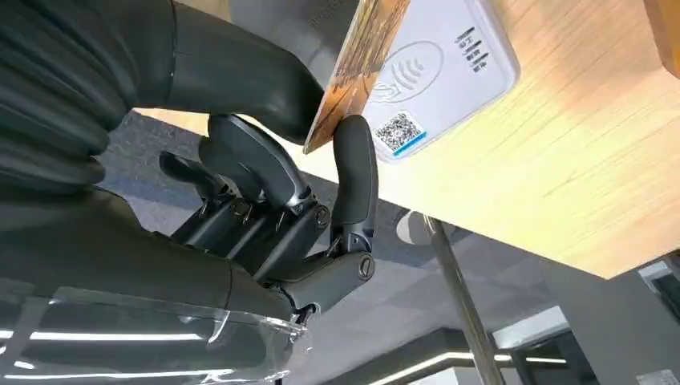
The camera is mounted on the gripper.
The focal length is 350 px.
In this picture, how far from the camera is the surface at column 436, row 23 in m? Just the number.

0.139

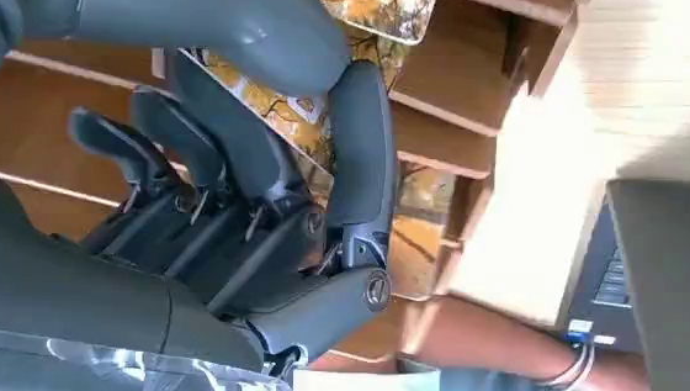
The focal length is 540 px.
In this picture, how far from the camera is the surface at column 580, row 184 in m? Just the number.

0.319

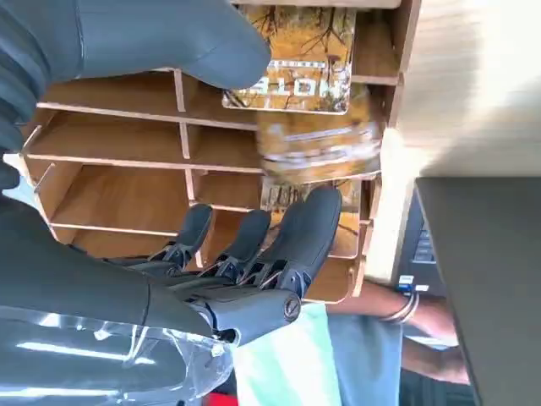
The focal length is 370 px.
In this picture, how far from the camera is the surface at column 524, row 390 in m? Just the number.

0.148

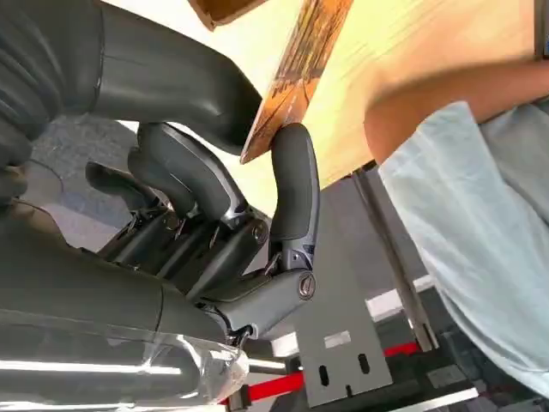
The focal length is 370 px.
In this picture, how far from the camera is the surface at column 260, row 71 in m? Just the number.

0.369

